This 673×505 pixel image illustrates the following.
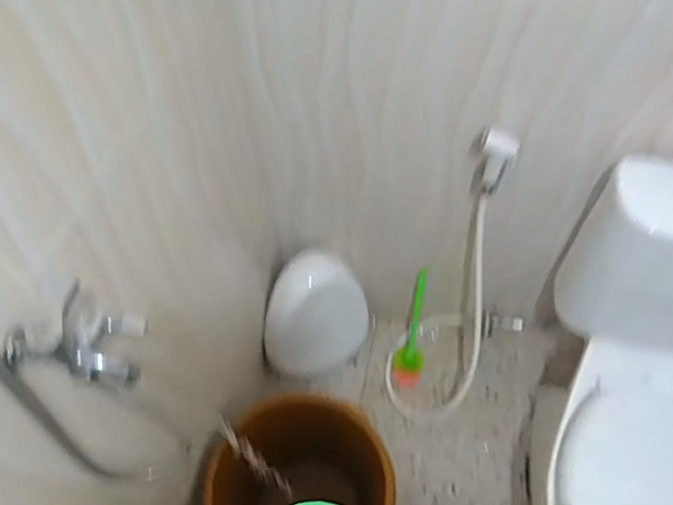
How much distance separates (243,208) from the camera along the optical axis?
39.86 inches

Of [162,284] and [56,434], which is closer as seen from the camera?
[56,434]

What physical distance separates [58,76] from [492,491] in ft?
4.067

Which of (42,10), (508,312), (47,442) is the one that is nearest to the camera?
(42,10)

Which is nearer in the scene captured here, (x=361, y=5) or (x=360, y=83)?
(x=361, y=5)

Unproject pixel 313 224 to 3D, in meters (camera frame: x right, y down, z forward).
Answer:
(-0.054, -0.064, 1.223)

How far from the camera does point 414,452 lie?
1318 millimetres

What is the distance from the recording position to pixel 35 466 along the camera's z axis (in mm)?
530

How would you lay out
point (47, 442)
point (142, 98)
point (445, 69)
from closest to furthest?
point (47, 442)
point (142, 98)
point (445, 69)

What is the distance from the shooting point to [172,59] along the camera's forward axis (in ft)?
2.142

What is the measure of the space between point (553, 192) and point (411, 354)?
1.920ft

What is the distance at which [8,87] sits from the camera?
0.426m

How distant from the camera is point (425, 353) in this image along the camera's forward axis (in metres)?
1.388

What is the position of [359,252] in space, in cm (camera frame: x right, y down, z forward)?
(5.6, -0.1, 127.8)

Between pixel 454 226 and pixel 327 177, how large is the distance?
0.298 m

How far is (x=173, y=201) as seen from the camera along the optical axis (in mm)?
728

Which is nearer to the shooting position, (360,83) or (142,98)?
(142,98)

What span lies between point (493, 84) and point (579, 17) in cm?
15.3

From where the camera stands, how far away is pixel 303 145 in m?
1.036

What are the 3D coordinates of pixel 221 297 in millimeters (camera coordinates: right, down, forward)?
(-213, 84, 978)

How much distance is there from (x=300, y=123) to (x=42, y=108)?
574 mm

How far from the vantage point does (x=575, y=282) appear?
1.062 metres

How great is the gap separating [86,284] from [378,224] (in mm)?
741
